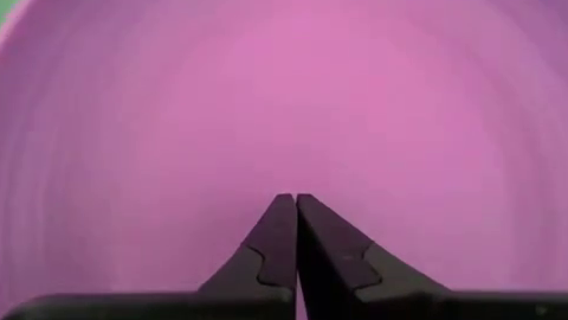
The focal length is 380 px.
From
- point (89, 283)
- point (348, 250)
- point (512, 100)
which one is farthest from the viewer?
point (512, 100)

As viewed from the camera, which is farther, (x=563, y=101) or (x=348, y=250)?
(x=563, y=101)

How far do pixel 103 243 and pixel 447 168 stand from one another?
0.363 feet

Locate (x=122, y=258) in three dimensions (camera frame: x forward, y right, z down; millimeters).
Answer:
(112, -49, 30)

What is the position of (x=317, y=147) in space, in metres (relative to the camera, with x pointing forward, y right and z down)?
(0.124, 0.010, -0.004)

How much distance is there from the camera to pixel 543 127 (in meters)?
0.129

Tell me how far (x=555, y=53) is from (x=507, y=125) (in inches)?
1.01

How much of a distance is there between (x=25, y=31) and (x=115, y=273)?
7.2 centimetres

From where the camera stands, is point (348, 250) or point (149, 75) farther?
point (149, 75)

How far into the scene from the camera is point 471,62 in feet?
0.427

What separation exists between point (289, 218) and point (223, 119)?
0.156ft

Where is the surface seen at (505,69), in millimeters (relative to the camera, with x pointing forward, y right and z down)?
(129, 72, -29)

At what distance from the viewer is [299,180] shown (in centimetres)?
12.3

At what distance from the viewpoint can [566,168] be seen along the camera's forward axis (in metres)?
0.128

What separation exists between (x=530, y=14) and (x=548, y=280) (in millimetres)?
83

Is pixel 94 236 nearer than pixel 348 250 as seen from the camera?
No

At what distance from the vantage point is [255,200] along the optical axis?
0.397 ft

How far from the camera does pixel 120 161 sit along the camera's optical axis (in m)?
0.116

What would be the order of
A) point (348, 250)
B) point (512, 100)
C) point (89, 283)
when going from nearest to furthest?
point (348, 250), point (89, 283), point (512, 100)

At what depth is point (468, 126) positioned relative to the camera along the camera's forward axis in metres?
0.130

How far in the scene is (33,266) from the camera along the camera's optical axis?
10.3 cm

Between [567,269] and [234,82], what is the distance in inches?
4.69

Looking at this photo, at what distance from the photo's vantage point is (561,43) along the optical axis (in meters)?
0.125
